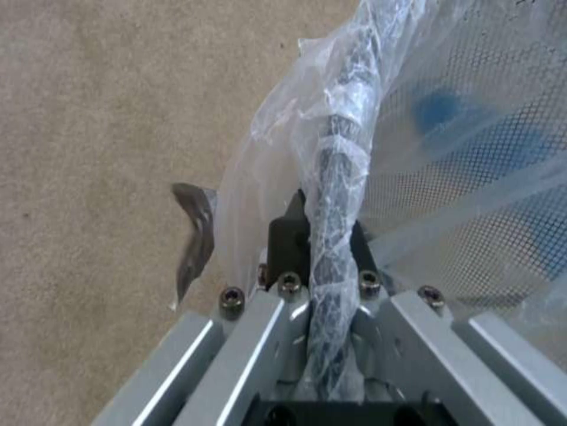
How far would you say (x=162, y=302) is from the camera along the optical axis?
0.371m

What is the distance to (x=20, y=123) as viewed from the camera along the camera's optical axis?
36.9 cm

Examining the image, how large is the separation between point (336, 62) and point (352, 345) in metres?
0.081

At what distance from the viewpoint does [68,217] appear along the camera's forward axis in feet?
1.202

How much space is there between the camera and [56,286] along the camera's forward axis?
35.3cm

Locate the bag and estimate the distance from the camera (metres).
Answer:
(331,148), 0.106 metres

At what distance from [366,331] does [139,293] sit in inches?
13.80

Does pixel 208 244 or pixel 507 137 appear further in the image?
pixel 208 244

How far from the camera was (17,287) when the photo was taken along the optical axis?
34.4 cm

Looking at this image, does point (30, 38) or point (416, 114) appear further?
point (30, 38)

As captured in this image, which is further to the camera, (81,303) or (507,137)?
(81,303)

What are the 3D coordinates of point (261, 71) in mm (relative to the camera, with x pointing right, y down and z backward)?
(-33, -172, -458)

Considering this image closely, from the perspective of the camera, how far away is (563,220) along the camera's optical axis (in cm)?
18.9

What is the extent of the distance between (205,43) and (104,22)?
0.469 feet

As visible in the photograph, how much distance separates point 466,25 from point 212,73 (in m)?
0.350

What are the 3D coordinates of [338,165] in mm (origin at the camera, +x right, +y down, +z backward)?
(20, -14, -105)

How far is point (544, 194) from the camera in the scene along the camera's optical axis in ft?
0.638

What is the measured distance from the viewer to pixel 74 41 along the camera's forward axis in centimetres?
39.9
